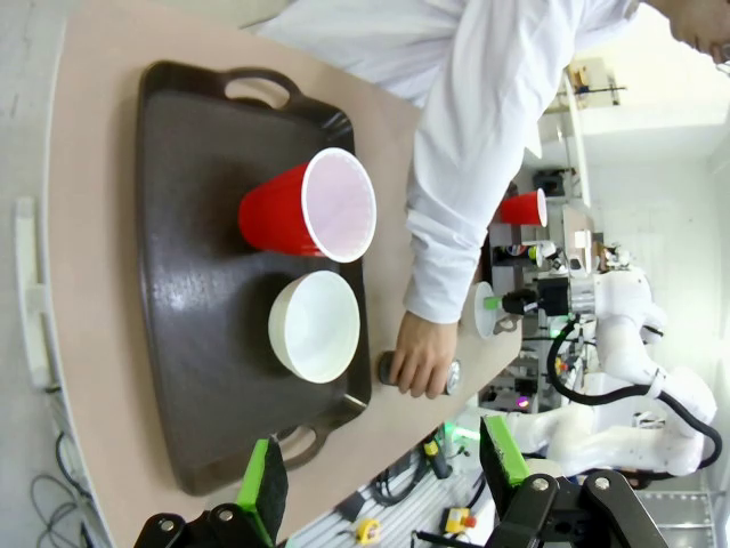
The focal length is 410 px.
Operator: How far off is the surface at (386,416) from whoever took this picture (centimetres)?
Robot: about 61.7 cm
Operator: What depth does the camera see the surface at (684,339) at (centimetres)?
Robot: about 428.0 cm
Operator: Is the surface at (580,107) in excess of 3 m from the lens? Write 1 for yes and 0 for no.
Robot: 1
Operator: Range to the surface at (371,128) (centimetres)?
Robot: about 61.2 cm
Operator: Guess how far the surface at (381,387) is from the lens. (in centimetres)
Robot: about 60.9 cm
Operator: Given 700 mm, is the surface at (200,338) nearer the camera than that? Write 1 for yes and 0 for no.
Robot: 1
